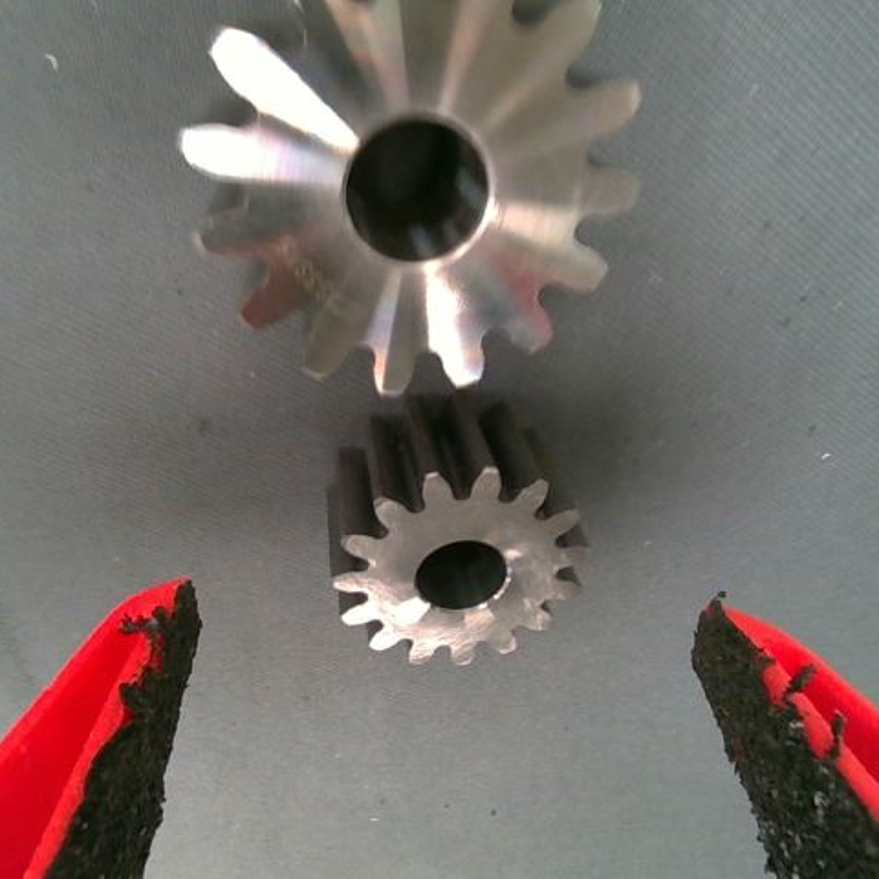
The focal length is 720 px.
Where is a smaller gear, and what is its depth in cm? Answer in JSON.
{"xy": [456, 561], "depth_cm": 12.8}
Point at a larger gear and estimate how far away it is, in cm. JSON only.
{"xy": [414, 184], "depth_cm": 10.8}
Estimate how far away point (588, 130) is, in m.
0.08
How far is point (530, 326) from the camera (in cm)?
9.0
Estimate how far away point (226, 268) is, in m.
0.11
